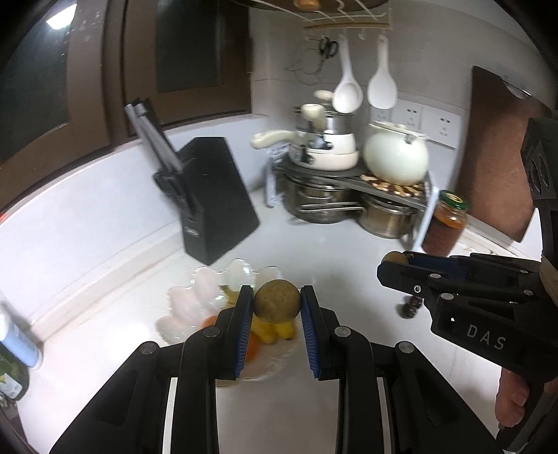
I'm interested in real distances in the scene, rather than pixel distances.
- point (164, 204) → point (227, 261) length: 0.177 metres
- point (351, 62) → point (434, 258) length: 0.501 metres
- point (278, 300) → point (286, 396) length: 0.193 metres
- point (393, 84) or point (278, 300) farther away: Point (393, 84)
